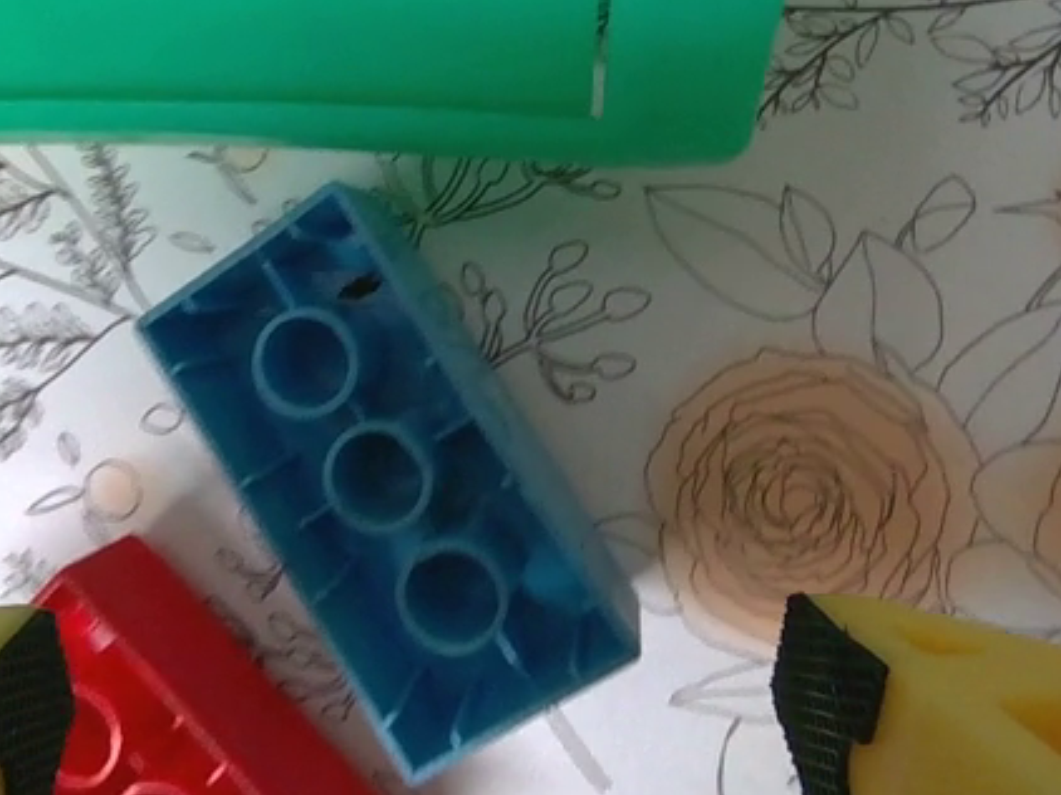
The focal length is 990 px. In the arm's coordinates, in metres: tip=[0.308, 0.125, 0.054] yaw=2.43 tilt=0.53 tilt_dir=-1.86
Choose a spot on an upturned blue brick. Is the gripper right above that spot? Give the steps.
Upturned blue brick: at (390, 474)
Going straight down, the gripper lands at: (464, 579)
Error right in the picture ≈ -0.010 m
Error up in the picture ≈ 0.011 m
Picture right, in the arm's axes = (cos(yaw), sin(yaw)) = (cos(2.43), sin(2.43)) = (-0.757, 0.653)
Picture up, in the arm's axes = (-sin(yaw), cos(yaw)) = (-0.653, -0.757)
Move = error right × picture right + error up × picture up = -0.010 × (-0.757, 0.653) + 0.011 × (-0.653, -0.757) = (0.000, -0.015) m
Goal = tip + move = (0.308, 0.125) + (0.000, -0.015) = (0.308, 0.110) m
Distance to move = √(0.000² + (-0.015)²) = 0.015 m
Lined up (within 0.02 m)? 0.015 < 0.02, so yes
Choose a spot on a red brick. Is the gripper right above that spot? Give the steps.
Red brick: at (202, 750)
Going straight down, the gripper lands at: (464, 579)
Error right in the picture ≈ -0.036 m
Error up in the picture ≈ -0.024 m
Picture right, in the arm's axes = (cos(yaw), sin(yaw)) = (cos(2.43), sin(2.43)) = (-0.757, 0.653)
Picture up, in the arm's axes = (-sin(yaw), cos(yaw)) = (-0.653, -0.757)
Move = error right × picture right + error up × picture up = -0.036 × (-0.757, 0.653) + (-0.024) × (-0.653, -0.757) = (0.043, -0.005) m
Goal = tip + move = (0.308, 0.125) + (0.043, -0.005) = (0.351, 0.120) m
Distance to move = √(0.043² + (-0.005)²) = 0.043 m
Lined up (within 0.02 m)? 0.043 ≥ 0.02, so no
